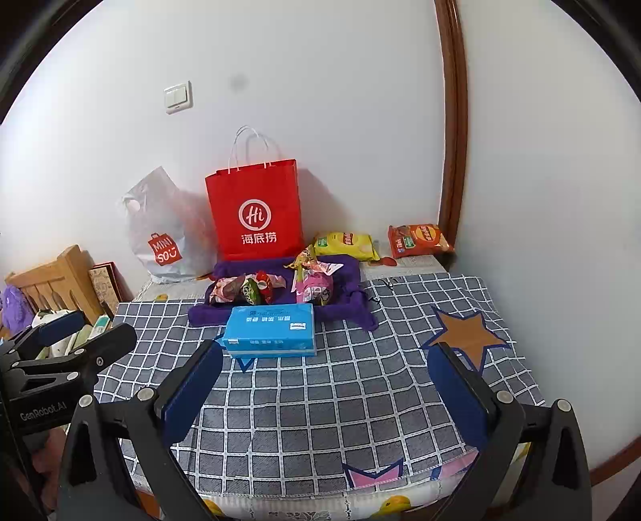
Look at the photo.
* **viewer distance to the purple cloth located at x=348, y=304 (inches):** 18.4
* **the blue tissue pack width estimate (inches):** 3.7
